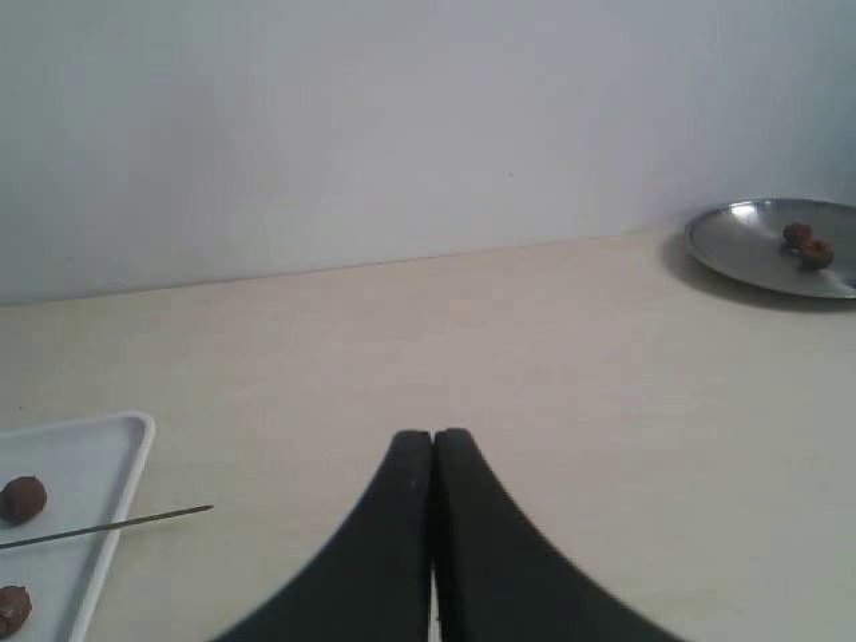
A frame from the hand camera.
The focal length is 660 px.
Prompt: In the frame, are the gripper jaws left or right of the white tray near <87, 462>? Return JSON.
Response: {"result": "right"}

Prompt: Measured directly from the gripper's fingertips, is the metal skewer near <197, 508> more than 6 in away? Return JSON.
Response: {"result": true}

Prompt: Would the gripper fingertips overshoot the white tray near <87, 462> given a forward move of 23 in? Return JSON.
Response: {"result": true}

